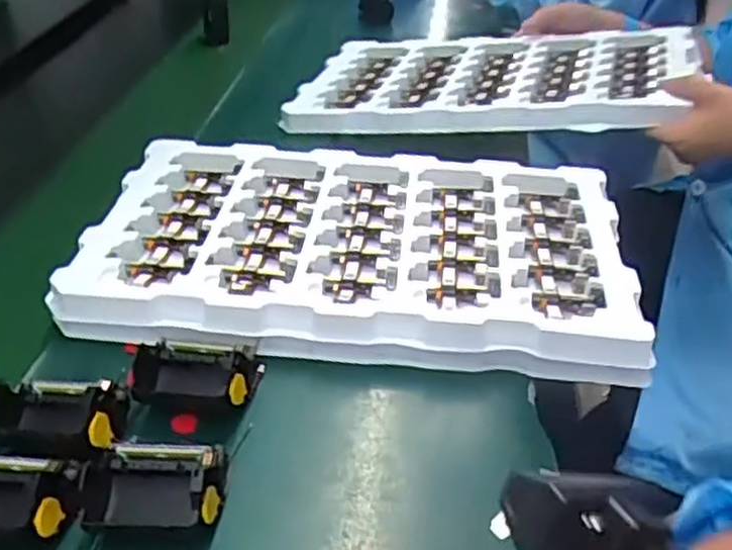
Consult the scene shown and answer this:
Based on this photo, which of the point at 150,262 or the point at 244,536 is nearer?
the point at 244,536

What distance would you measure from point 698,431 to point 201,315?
528mm

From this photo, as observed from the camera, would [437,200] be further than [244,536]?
Yes

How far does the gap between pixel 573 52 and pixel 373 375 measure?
1.623 feet

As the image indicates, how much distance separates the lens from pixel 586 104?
69.6cm

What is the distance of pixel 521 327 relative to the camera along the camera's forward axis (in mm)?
506

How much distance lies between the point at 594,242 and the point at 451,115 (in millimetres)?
231

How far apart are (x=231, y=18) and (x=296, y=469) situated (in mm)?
942

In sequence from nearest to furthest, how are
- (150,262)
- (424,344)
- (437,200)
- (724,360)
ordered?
(424,344) → (150,262) → (437,200) → (724,360)

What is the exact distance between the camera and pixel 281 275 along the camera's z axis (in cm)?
56.2

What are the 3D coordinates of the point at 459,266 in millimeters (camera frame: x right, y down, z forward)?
(73, -7, 577)

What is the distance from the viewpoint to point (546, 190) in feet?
2.14

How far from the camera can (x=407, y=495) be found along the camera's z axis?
1.446 ft

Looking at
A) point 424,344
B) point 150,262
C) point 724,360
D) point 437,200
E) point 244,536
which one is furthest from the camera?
point 724,360

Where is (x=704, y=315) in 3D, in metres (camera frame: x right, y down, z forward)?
(0.378, 0.046, 0.820)

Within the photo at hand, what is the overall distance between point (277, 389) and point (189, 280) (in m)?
0.11

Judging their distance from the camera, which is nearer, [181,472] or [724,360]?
[181,472]

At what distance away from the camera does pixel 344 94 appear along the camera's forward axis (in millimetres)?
878

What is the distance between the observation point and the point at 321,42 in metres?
1.01

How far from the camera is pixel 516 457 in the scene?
464 millimetres

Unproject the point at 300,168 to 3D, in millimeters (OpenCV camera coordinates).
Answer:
(-61, -99, 688)

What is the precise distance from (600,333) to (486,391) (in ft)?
0.29

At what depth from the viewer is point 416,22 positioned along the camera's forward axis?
3.988 feet
